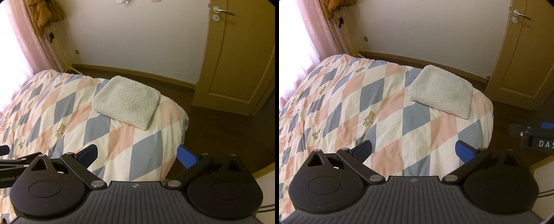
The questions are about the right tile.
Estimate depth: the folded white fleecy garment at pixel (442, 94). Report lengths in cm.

55.7 centimeters

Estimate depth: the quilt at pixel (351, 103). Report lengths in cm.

61.9 centimeters

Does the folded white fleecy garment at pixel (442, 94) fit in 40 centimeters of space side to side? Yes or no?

yes

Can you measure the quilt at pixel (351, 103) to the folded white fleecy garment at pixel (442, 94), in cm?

46.2 centimeters

